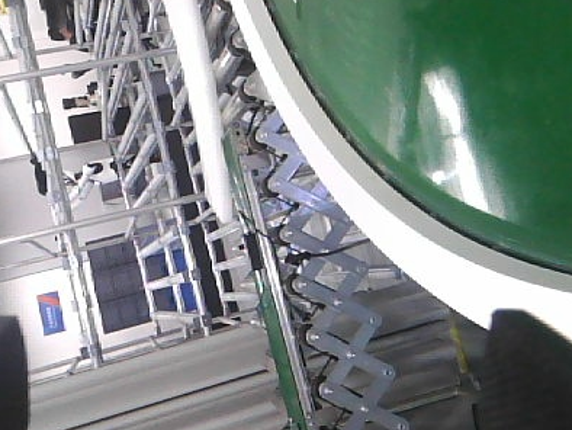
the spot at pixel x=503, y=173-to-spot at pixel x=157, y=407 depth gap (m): 1.483
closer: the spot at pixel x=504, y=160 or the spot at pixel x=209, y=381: spot at pixel x=504, y=160
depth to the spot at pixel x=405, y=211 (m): 0.772
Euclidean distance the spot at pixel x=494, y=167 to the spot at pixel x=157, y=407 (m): 1.684
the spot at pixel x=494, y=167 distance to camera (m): 0.626
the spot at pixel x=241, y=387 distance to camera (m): 2.138
